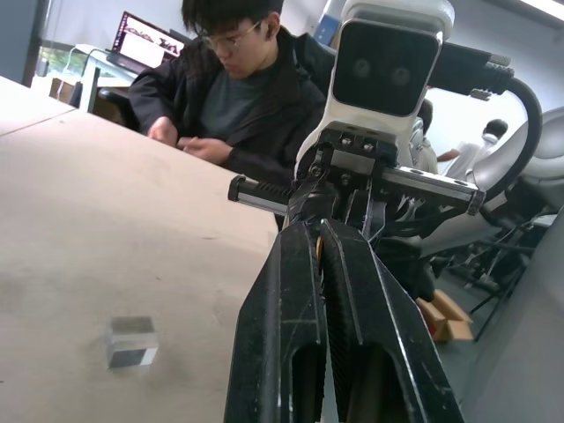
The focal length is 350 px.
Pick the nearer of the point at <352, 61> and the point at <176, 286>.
The closer one is the point at <352, 61>.
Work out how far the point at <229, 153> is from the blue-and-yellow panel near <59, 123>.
I can't spot any blue-and-yellow panel.
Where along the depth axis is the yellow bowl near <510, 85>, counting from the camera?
I don't see the yellow bowl anywhere in the frame.
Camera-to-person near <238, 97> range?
About 96.3 cm from the camera.
